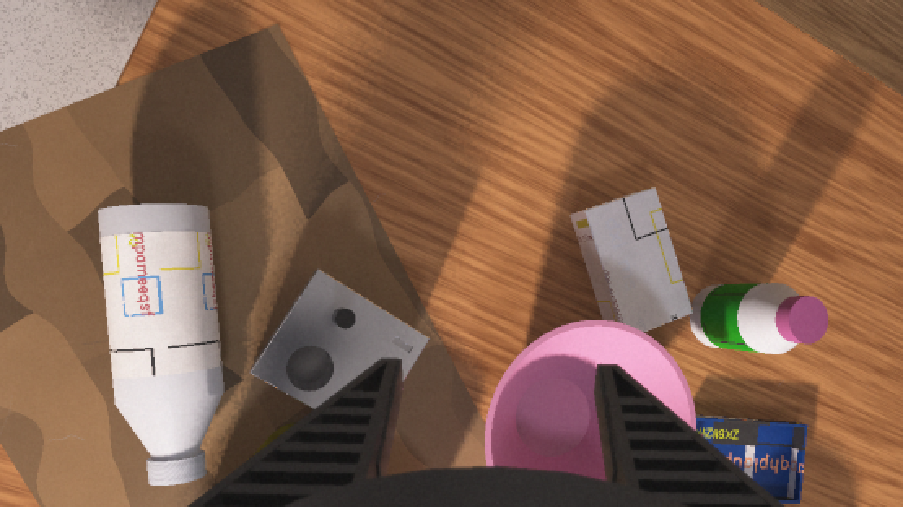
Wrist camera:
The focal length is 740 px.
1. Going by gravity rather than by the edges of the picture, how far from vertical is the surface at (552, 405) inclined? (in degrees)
90 degrees
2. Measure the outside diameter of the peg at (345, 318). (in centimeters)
1cm
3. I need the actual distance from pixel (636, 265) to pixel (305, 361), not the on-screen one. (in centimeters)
23cm
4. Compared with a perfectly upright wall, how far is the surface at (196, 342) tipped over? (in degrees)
50 degrees
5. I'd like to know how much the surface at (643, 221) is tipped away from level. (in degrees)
0 degrees
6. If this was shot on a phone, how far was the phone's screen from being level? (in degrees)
14 degrees
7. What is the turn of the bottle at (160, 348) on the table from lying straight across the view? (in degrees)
86 degrees
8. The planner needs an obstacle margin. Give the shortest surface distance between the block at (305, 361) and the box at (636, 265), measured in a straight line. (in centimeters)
13cm
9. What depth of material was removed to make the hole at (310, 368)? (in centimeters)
5cm
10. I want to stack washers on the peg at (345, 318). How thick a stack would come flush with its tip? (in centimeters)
3cm
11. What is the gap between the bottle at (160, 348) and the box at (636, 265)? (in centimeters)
24cm
